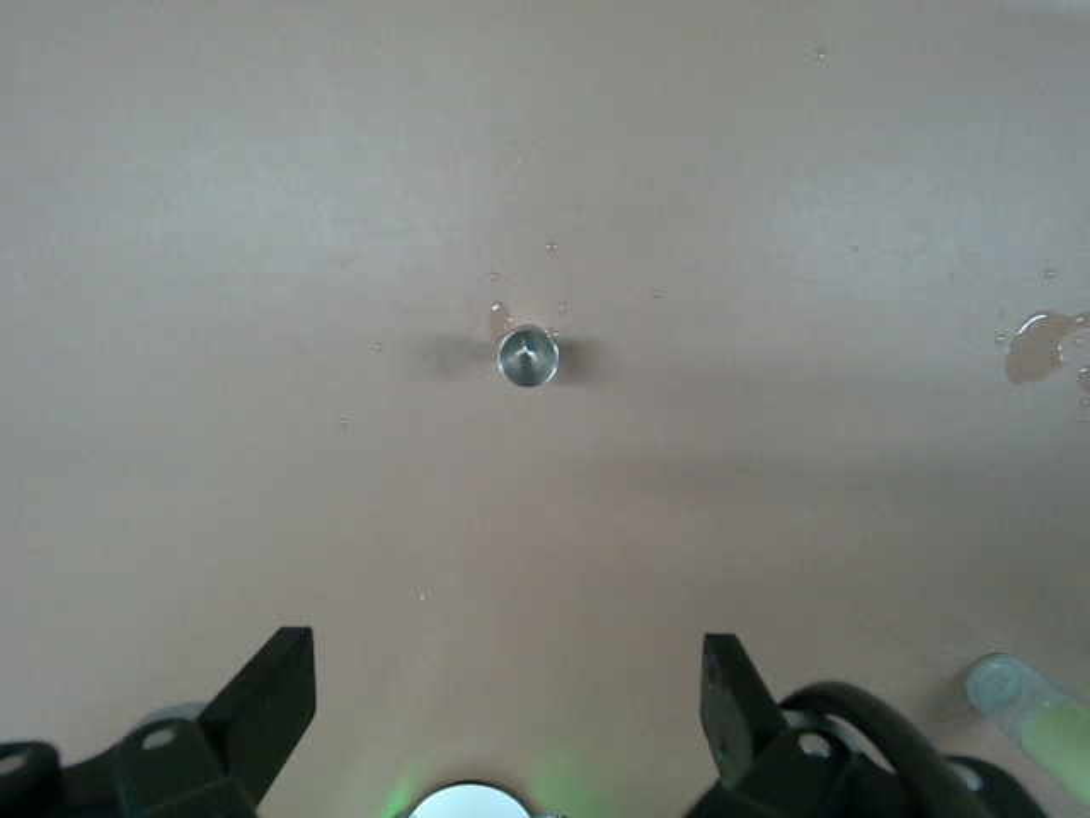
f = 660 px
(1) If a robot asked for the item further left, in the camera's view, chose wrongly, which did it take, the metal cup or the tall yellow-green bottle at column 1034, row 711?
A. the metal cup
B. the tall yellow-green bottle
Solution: B
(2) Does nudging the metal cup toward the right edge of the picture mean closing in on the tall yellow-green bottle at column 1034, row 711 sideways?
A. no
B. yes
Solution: B
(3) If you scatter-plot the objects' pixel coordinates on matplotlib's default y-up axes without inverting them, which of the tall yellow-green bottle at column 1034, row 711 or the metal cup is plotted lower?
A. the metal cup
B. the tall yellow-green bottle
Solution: A
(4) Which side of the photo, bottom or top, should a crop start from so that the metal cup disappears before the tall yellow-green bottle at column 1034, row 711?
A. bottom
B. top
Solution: B
